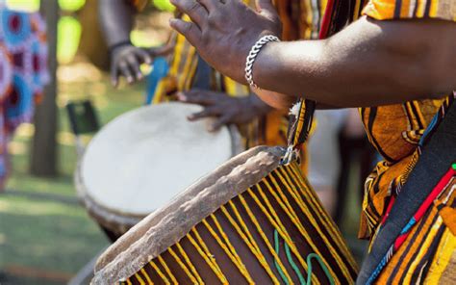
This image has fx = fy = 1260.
Edge to edge, the silver chain bracelet spans 0.01 m.
Taking its longest dimension, the drum rim at (x=128, y=218) measures about 0.33 m.
The camera sees the silver chain bracelet at a depth of 1.71 m.
Measured in 3D, the distance from the drum rim at (x=128, y=218) to the silver chain bracelet at (x=254, y=57) is 0.80 m.
The photo places the djembe drum at (x=146, y=162) at a depth of 2.52 m.
